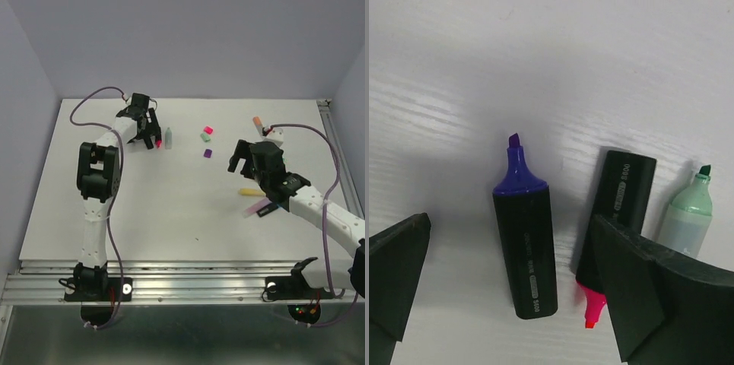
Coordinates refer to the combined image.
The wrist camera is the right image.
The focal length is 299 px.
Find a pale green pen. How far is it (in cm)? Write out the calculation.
Location: (684, 220)
Endpoints: (672, 199), (712, 215)
Apparent size = sqrt((712 - 672)**2 + (215 - 199)**2) = 43 px
Physical size ~ 2.3 cm
Distance from the camera = focal length * physical size / apparent size = 299 * 2.3 / 43 = 16.0 cm
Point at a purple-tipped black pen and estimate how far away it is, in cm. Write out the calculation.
Location: (525, 248)
Endpoints: (499, 230), (551, 221)
Apparent size = sqrt((551 - 499)**2 + (230 - 221)**2) = 53 px
Physical size ~ 2.6 cm
Distance from the camera = focal length * physical size / apparent size = 299 * 2.6 / 53 = 14.7 cm
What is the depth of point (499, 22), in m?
0.13
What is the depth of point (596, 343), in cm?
18.2
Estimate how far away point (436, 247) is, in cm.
15.6
